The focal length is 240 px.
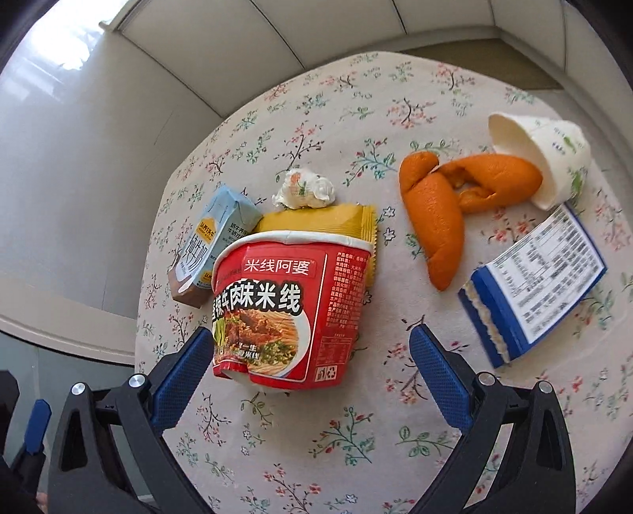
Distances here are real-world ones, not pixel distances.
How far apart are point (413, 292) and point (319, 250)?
0.220 ft

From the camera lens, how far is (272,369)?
114mm

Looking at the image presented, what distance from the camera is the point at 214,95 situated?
734 mm

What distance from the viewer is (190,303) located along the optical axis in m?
0.220

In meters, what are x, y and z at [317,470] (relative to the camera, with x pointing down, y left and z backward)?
(0.153, -0.004, -0.130)

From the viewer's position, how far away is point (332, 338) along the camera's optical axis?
12.6 cm

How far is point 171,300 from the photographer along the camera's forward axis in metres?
0.273

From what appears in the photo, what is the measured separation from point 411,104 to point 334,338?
0.226 meters

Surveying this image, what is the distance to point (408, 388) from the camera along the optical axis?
127 mm

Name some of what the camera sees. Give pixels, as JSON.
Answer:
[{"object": "blue box", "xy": [533, 280]}]

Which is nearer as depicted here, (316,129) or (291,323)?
(291,323)

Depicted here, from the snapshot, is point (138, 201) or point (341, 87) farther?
point (138, 201)

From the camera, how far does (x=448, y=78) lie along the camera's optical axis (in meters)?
0.184

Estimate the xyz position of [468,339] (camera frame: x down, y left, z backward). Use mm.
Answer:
(46, -94, -119)

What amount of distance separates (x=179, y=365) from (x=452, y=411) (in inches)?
3.96

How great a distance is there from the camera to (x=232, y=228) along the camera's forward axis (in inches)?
8.15

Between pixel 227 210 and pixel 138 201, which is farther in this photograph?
pixel 138 201

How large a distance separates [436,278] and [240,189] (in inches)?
8.66
